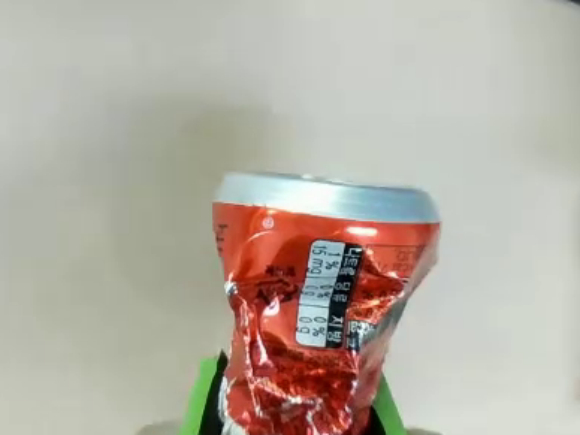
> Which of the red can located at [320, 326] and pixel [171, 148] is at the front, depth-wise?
the red can located at [320, 326]
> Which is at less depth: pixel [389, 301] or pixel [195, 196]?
pixel [389, 301]
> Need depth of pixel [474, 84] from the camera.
216mm
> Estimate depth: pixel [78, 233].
205mm
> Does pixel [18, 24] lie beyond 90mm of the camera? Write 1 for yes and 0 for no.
1
